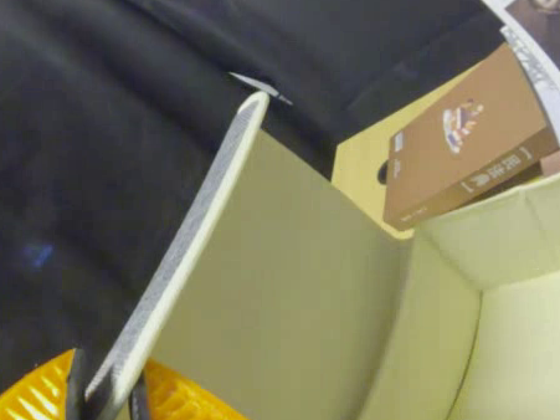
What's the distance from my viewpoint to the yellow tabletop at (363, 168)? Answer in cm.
Approx. 80.0 centimeters
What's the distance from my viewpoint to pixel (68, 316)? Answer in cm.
Approx. 53.6 centimeters
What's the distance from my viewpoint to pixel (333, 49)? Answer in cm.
Approx. 88.4 centimeters
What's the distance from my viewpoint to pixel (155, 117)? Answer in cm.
Approx. 76.4 centimeters
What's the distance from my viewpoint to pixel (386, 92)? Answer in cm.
Approx. 94.2 centimeters
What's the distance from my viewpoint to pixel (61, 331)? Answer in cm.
Approx. 52.0 centimeters
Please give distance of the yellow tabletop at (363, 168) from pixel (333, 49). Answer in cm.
Approx. 33.3 centimeters
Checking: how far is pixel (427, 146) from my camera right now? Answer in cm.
Approx. 56.1 centimeters
